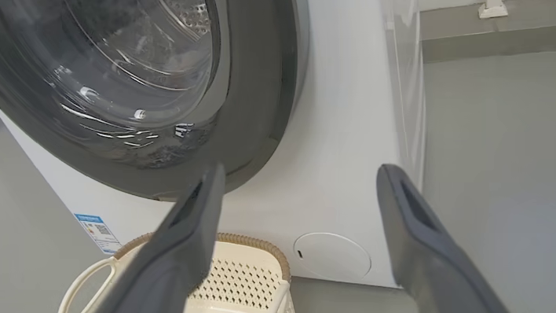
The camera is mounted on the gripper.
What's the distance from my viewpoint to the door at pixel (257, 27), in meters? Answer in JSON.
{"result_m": 0.305}
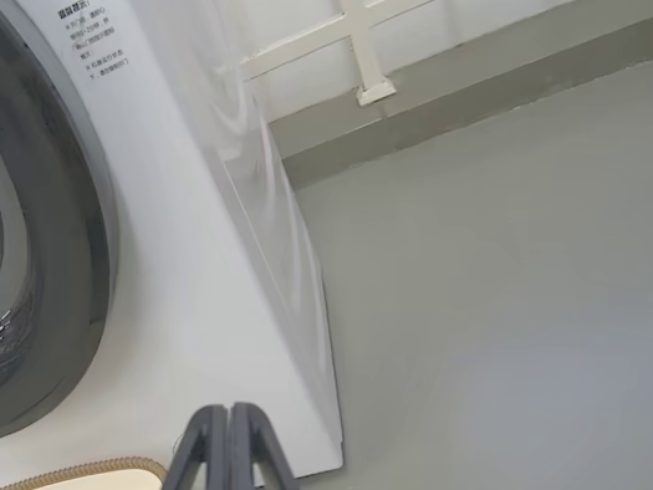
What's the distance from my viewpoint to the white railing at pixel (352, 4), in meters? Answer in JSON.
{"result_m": 1.180}
